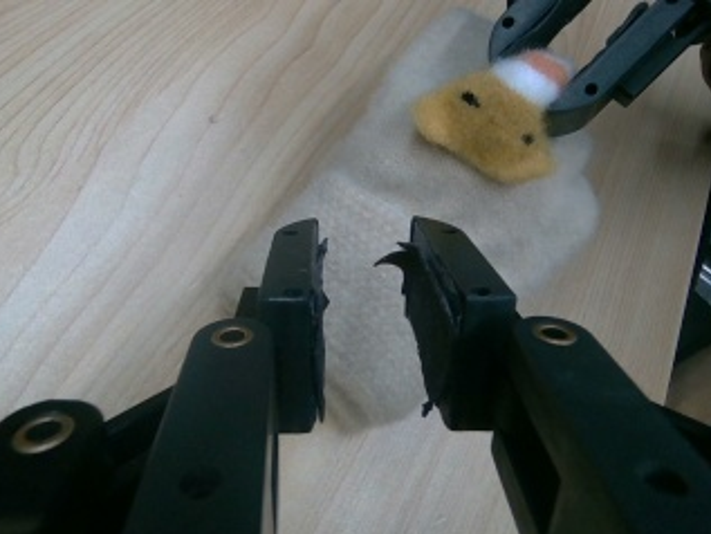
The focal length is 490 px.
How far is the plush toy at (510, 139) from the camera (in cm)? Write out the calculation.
True size ≈ 3.2 cm
Endpoints: (482, 73), (527, 178)
Apparent size = sqrt((527 - 482)^2 + (178 - 73)^2) = 114 px
Distance from the camera = focal length * true size / apparent size = 490 * 3.2 / 114 = 13.8 cm
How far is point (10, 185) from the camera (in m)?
0.178
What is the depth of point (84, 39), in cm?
21.2
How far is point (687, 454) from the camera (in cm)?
5.2
